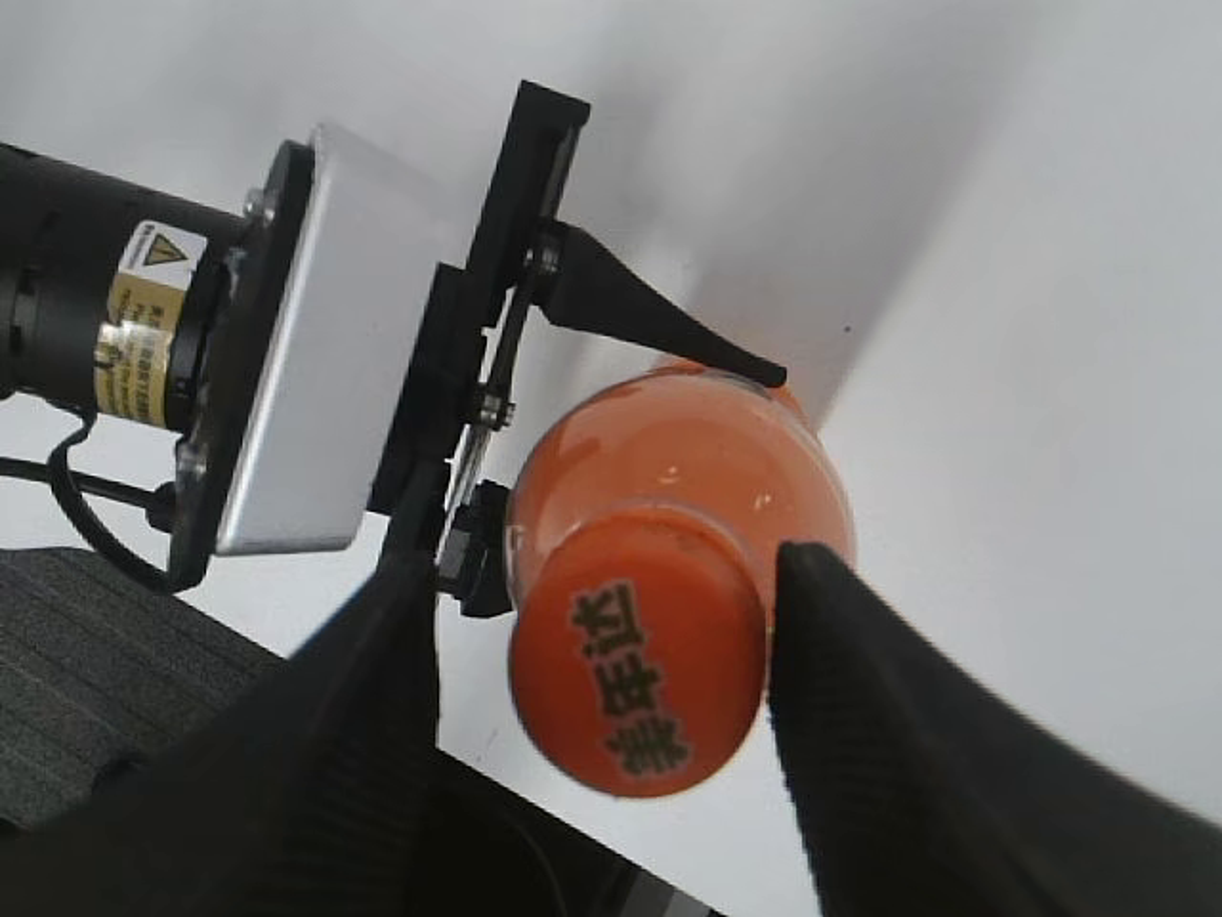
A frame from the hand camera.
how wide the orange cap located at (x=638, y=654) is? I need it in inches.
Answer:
1.2 in.
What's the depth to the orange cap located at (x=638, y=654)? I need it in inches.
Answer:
4.2 in.
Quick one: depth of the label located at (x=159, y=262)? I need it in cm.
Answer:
21.6 cm.
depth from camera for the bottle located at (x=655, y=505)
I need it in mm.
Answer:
122 mm.
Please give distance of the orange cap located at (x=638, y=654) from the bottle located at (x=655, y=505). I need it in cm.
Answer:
2.2 cm.
